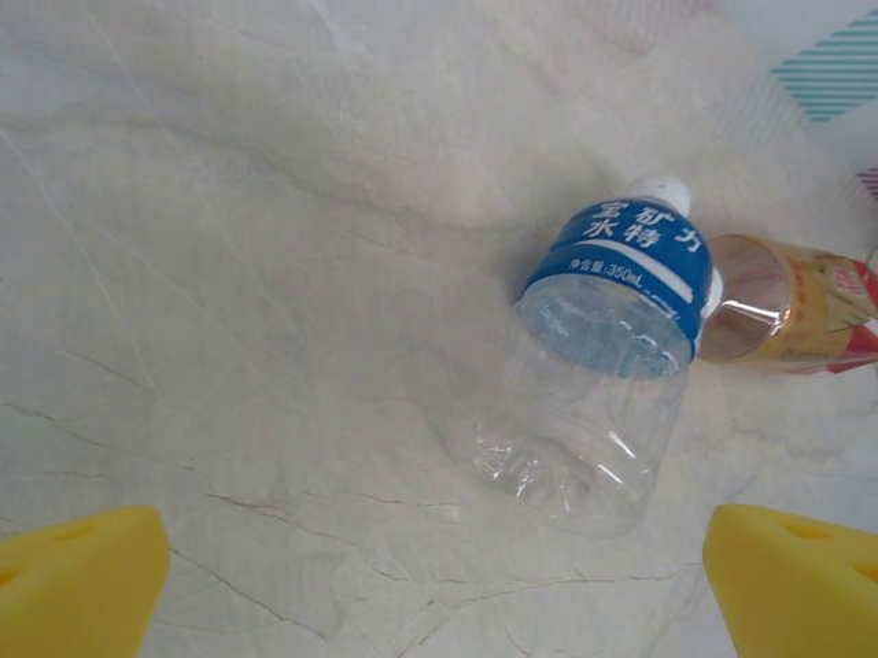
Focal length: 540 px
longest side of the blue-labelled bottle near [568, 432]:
0.154 m.
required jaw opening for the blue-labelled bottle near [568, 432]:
0.065 m.
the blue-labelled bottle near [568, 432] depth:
0.159 m.
